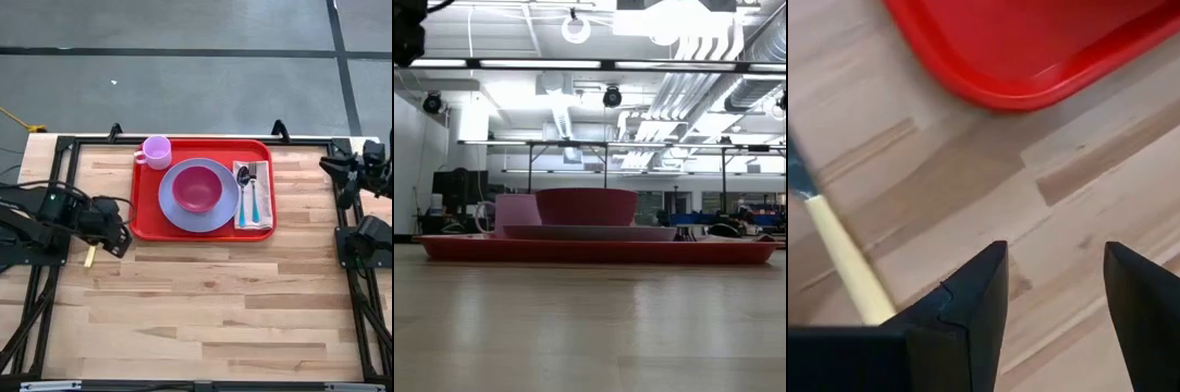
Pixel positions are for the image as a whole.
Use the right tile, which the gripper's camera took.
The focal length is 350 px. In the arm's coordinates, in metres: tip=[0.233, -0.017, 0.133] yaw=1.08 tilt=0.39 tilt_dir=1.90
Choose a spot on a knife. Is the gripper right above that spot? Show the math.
Knife: at (841, 245)
Spot straight below the gripper: (990, 214)
Offset right in the image ≈ -0.095 m
Offset up in the image ≈ -0.018 m
Image right, in the arm's axes = (cos(yaw), sin(yaw)) = (cos(1.08), sin(1.08)) = (0.471, 0.882)
Image up, in the arm's axes = (-sin(yaw), cos(yaw)) = (-0.882, 0.471)
Move = offset right · image right + offset up · image up = -0.095 · (0.471, 0.882) + (-0.018) · (-0.882, 0.471) = (-0.029, -0.092) m
New position = tip + move = (0.233, -0.017) + (-0.029, -0.092) = (0.204, -0.109) m
Distance to move = √((-0.029)² + (-0.092)²) = 0.096 m
Lined up (within 0.02 m)? 0.096 ≥ 0.02, so no
